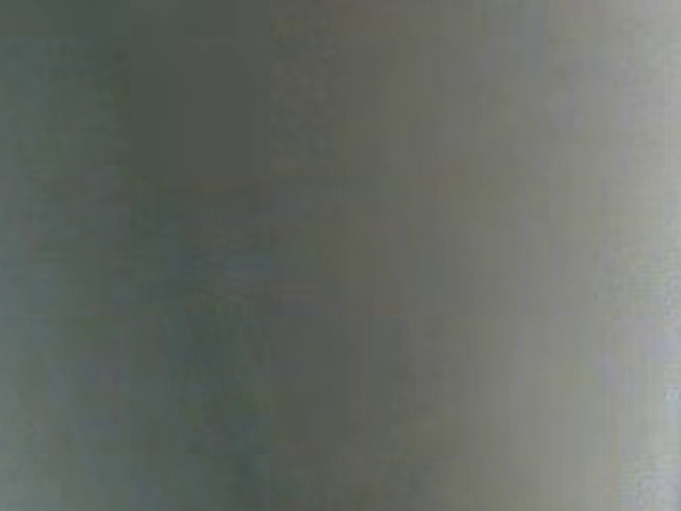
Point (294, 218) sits 52mm from the camera.
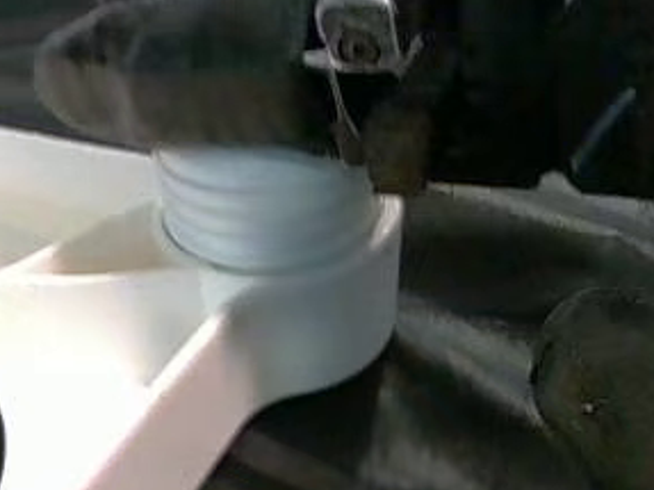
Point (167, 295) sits 182mm from the camera.
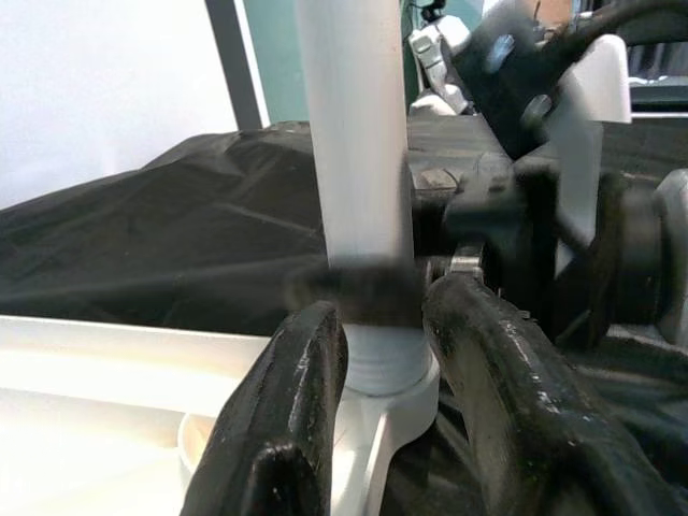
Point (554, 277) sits 140mm from the camera.
